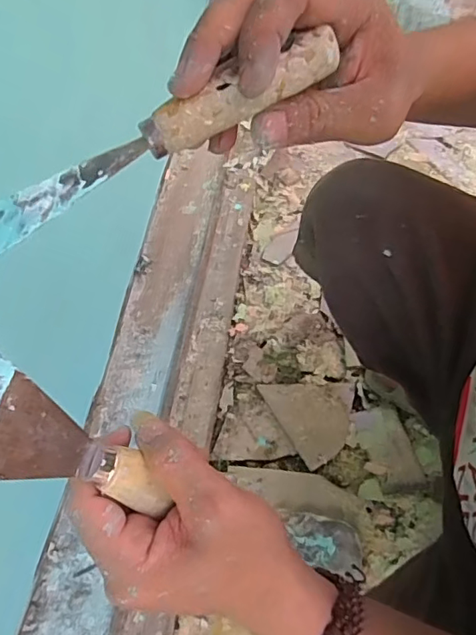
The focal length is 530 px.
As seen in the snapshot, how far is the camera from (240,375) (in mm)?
760

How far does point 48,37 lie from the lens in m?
1.04

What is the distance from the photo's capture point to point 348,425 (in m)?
0.73

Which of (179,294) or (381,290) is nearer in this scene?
(381,290)

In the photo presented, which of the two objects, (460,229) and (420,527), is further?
(420,527)

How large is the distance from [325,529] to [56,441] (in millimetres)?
516

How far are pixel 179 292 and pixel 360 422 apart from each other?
0.33 meters

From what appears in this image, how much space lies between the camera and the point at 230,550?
0.761ft

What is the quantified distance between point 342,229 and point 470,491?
0.757ft

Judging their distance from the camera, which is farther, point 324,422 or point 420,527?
point 324,422

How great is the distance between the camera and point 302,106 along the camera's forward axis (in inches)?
8.78

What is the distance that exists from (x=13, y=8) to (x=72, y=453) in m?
1.05

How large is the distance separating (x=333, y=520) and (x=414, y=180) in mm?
423

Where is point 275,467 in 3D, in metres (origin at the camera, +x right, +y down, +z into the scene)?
(0.050, 0.199, 0.715)

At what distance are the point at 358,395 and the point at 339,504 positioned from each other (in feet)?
0.50

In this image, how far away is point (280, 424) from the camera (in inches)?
28.85

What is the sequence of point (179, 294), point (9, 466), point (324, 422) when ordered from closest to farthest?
point (9, 466) < point (324, 422) < point (179, 294)

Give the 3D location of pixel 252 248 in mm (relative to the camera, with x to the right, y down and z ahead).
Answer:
(23, -113, 869)

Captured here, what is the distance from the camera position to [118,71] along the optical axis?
3.639 feet

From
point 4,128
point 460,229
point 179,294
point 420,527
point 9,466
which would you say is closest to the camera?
point 9,466

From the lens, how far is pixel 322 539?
66.0cm

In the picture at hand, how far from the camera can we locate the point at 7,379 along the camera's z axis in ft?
0.71

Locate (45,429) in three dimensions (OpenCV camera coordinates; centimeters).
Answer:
(-8.1, 4.7, 22.6)
